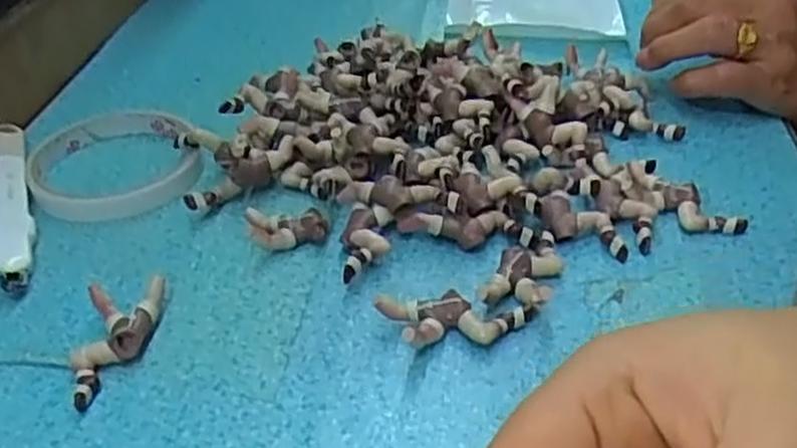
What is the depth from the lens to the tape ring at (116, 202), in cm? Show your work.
Edge pixels: (31, 192), (200, 150)
True size parallel to the image plane ≈ 8.9 cm
Size in the image = sqrt((200 - 31)^2 + (192 - 150)^2) = 174 px
Focal length ≈ 800 px
Depth = focal length * true size / size in the image = 800 * 8.9 / 174 = 40.9 cm
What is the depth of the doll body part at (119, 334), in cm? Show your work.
Edge pixels: (162, 276), (79, 411)
True size parallel to the image plane ≈ 6.0 cm
Size in the image = sqrt((162 - 79)^2 + (411 - 276)^2) = 158 px
Depth = focal length * true size / size in the image = 800 * 6.0 / 158 = 30.4 cm
